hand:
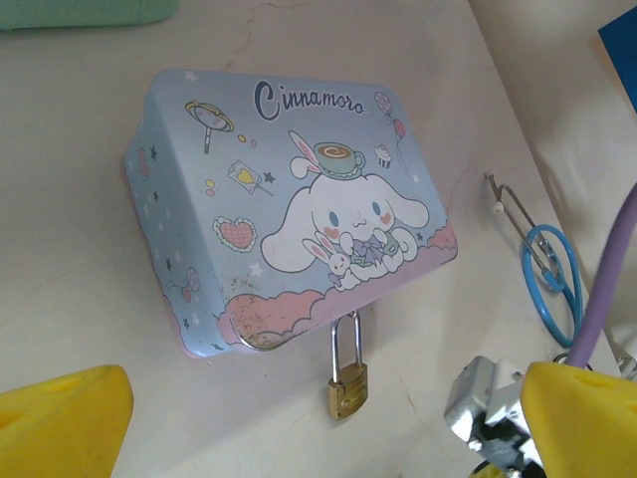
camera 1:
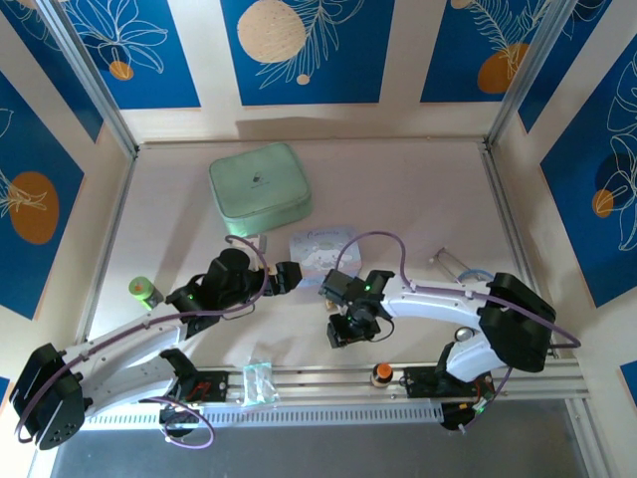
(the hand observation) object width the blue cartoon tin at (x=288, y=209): 0.127 meters
